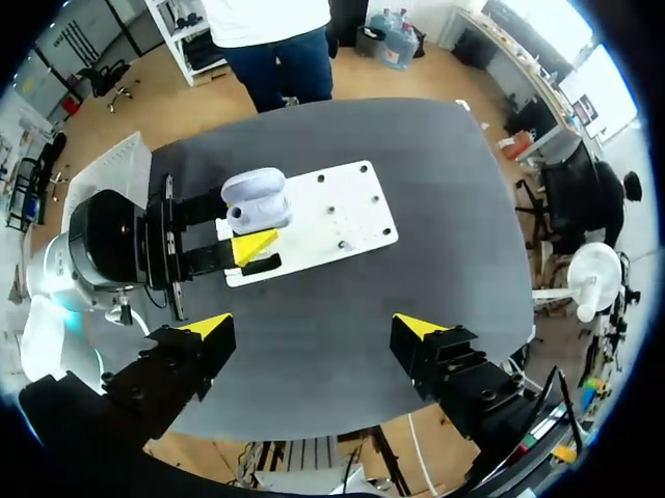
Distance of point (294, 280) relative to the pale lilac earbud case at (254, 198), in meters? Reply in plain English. Straight-line distance, the pale lilac earbud case at (254, 198) to point (294, 280): 0.218 meters.
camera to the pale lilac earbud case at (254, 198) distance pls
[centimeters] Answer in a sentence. In camera coordinates, the pale lilac earbud case at (254, 198) has a depth of 15.4 centimeters.
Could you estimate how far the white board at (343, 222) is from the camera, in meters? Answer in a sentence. In camera coordinates, the white board at (343, 222) has a depth of 0.362 meters.
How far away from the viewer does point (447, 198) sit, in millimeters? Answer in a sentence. Point (447, 198) has a depth from the camera of 385 millimeters.
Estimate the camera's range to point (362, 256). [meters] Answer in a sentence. Along the camera's viewing axis, point (362, 256) is 0.359 meters out.
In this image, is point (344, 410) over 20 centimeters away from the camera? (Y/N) Y.
